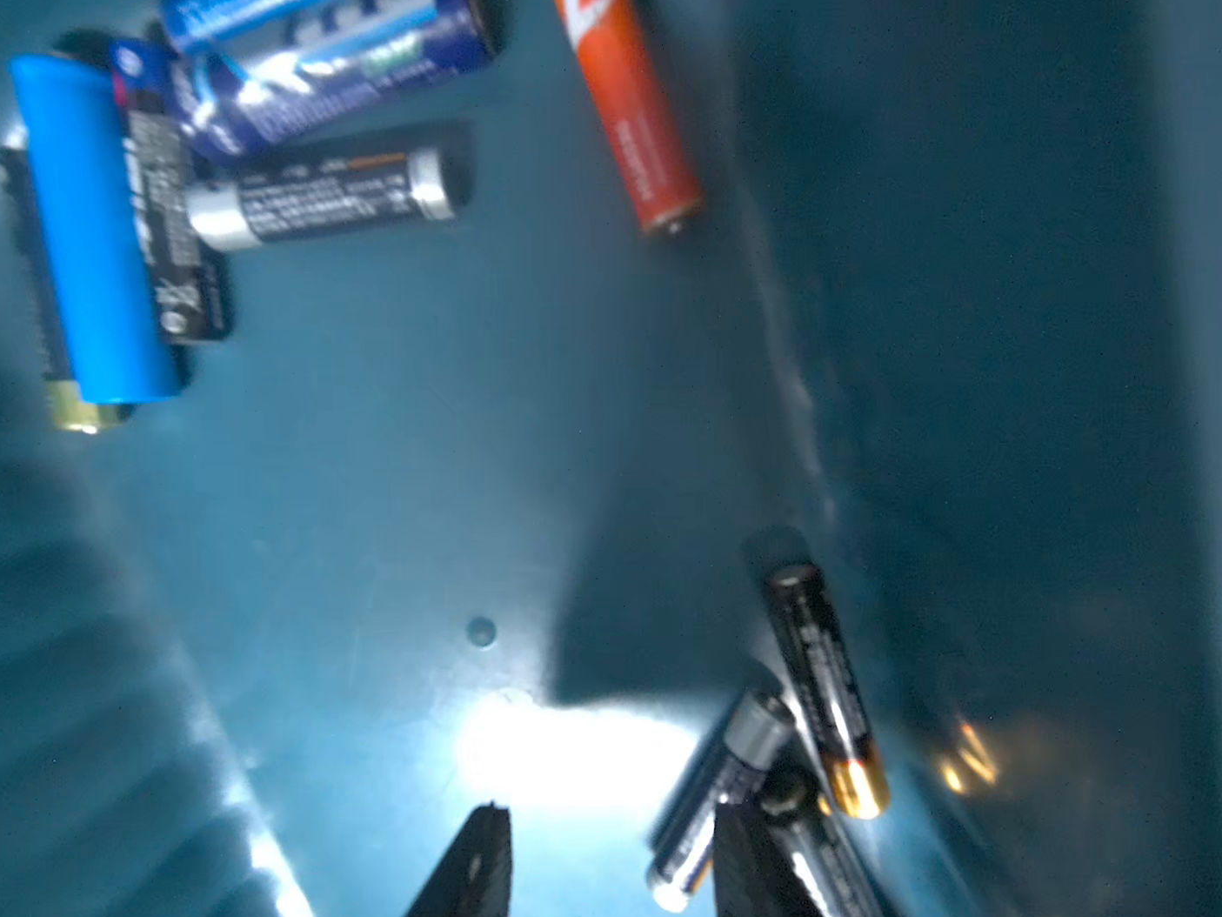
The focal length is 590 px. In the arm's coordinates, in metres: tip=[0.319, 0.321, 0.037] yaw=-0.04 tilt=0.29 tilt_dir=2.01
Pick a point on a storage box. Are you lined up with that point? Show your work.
Storage box: pixel (364, 538)
Spot straight below the gripper: (621, 763)
Gap right in the picture ~ -0.050 m
Gap up in the picture ~ 0.041 m
Picture right, in the arm's axes = (cos(yaw), sin(yaw)) = (cos(-0.04), sin(-0.04)) = (0.999, -0.040)
Picture up, in the arm's axes = (-sin(yaw), cos(yaw)) = (0.040, 0.999)
Move = gap right * picture right + gap up * picture up = -0.050 * (0.999, -0.040) + 0.041 * (0.040, 0.999) = (-0.048, 0.043) m
Goal = tip + move = (0.319, 0.321) + (-0.048, 0.043) = (0.271, 0.364) m
Length of the move = sqrt((-0.048)**2 + 0.043**2) = 0.064 m
Lined up (within 0.02 m)? 0.064 >= 0.02, so no
